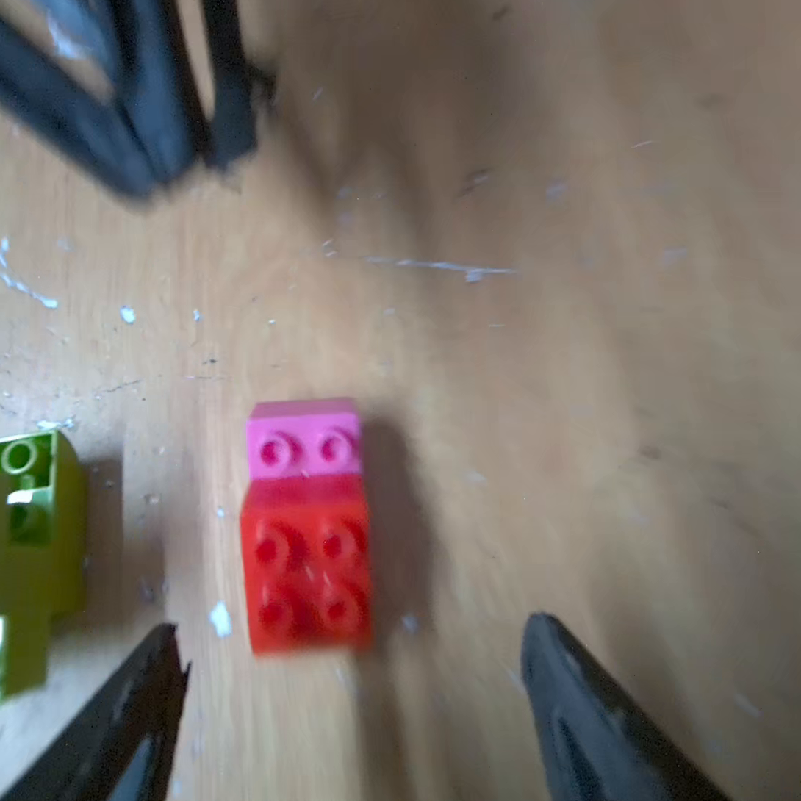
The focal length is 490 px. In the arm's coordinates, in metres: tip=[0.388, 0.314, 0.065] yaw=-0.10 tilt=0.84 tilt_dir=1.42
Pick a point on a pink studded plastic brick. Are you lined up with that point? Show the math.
Pink studded plastic brick: pixel (302, 435)
Where the gripper would land if lowered straight down: (335, 630)
Offset right in the picture ~ -0.010 m
Offset up in the picture ~ 0.047 m
Picture right, in the arm's axes = (cos(yaw), sin(yaw)) = (cos(-0.10), sin(-0.10)) = (0.995, -0.100)
Picture up, in the arm's axes = (-sin(yaw), cos(yaw)) = (0.100, 0.995)
Move = offset right * picture right + offset up * picture up = -0.010 * (0.995, -0.100) + 0.047 * (0.100, 0.995) = (-0.005, 0.048) m
New position = tip + move = (0.388, 0.314) + (-0.005, 0.048) = (0.383, 0.362) m
Length of the move = sqrt((-0.005)**2 + 0.048**2) = 0.048 m
Lined up (within 0.02 m)? 0.048 >= 0.02, so no
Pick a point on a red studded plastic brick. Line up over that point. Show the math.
Red studded plastic brick: pixel (302, 514)
Where the gripper would land if lowered straight down: (335, 630)
Offset right in the picture ~ -0.009 m
Offset up in the picture ~ 0.025 m
Picture right, in the arm's axes = (cos(yaw), sin(yaw)) = (cos(-0.10), sin(-0.10)) = (0.995, -0.100)
Picture up, in the arm's axes = (-sin(yaw), cos(yaw)) = (0.100, 0.995)
Move = offset right * picture right + offset up * picture up = -0.009 * (0.995, -0.100) + 0.025 * (0.100, 0.995) = (-0.006, 0.026) m
New position = tip + move = (0.388, 0.314) + (-0.006, 0.026) = (0.382, 0.340) m
Length of the move = sqrt((-0.006)**2 + 0.026**2) = 0.027 m
Lined up before moving (within 0.02 m)? 0.027 >= 0.02, so no
